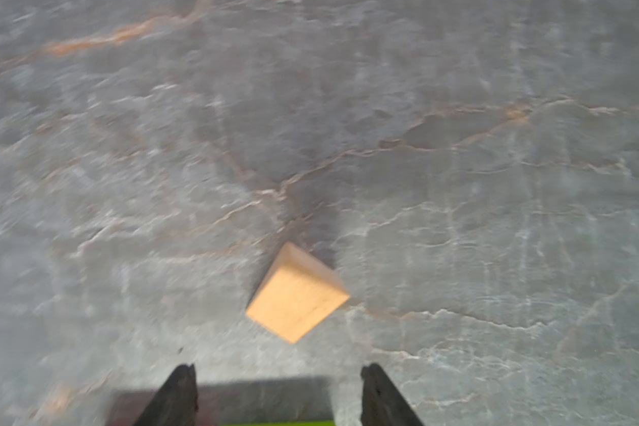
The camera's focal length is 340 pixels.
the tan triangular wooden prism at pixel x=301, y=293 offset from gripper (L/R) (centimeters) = right by 1.1
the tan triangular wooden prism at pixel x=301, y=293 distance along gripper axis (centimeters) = 5.6
